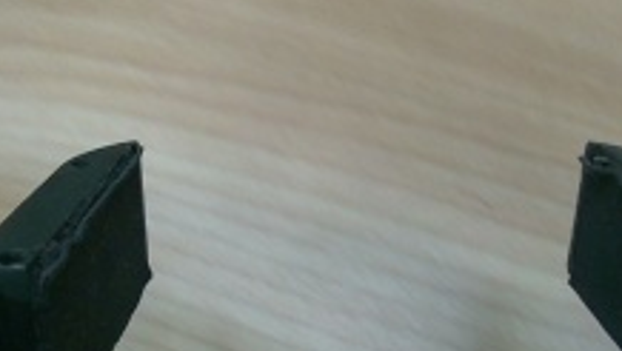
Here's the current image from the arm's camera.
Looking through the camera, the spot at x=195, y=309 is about 13.5 centimetres away.
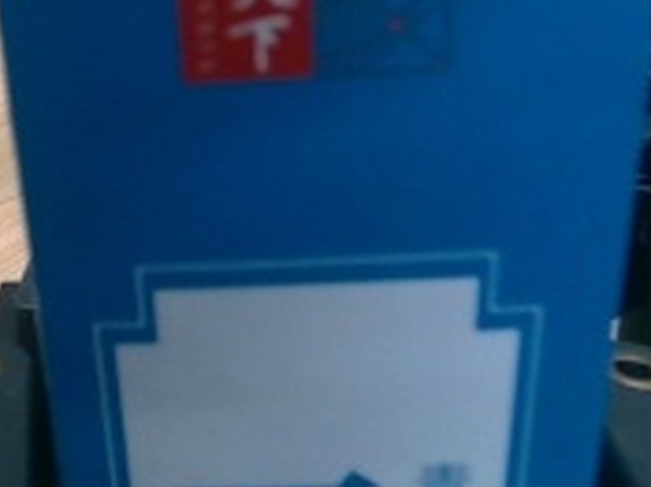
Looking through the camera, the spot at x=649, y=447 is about 7.4 centimetres away.
